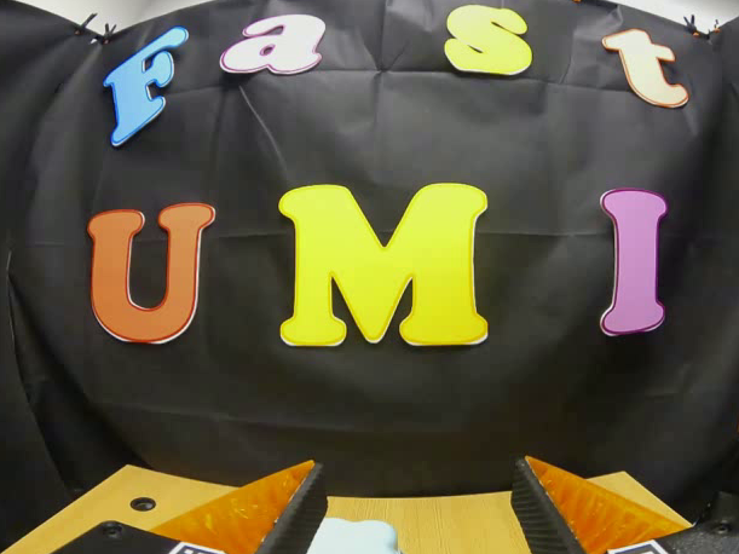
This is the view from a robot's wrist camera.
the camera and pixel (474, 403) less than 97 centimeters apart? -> Yes.
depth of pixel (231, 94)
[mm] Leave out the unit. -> 673
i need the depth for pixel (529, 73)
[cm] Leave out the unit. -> 64.1
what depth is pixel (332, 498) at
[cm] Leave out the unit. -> 59.9
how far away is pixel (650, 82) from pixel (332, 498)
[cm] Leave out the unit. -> 123.0
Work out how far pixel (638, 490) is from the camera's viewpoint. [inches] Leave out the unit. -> 18.6
